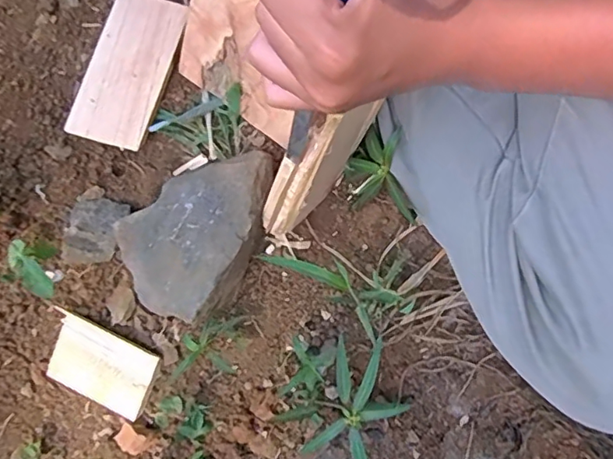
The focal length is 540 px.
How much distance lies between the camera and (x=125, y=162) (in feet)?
1.786

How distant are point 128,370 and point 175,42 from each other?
32.5 cm

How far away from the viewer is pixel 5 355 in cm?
56.1

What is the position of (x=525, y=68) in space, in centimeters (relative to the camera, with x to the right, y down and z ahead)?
(10.9, -8.0, 26.1)

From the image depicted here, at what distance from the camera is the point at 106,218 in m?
0.522

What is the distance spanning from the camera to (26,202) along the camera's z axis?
53.4 cm

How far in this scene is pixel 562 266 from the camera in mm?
287

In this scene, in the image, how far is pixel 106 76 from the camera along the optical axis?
52.5 centimetres

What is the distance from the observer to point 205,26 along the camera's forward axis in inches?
19.32

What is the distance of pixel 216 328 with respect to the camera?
1.752ft

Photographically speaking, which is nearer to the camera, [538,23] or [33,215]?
[538,23]

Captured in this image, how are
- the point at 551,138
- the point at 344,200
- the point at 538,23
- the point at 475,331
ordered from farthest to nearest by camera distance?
the point at 344,200
the point at 475,331
the point at 551,138
the point at 538,23

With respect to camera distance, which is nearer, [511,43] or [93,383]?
[511,43]

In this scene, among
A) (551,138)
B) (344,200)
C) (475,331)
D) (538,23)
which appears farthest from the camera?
(344,200)

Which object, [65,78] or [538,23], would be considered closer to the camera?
[538,23]

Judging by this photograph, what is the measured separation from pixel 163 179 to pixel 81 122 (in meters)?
0.093

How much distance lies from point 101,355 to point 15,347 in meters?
0.099

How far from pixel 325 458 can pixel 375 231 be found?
0.213 m

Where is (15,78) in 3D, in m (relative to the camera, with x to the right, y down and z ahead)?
(-0.282, -0.148, 0.530)

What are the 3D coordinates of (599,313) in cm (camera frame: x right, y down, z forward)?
(14.9, 4.2, 27.3)

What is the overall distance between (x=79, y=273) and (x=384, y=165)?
32.1 centimetres

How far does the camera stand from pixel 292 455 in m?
0.522

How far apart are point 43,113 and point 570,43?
476 millimetres
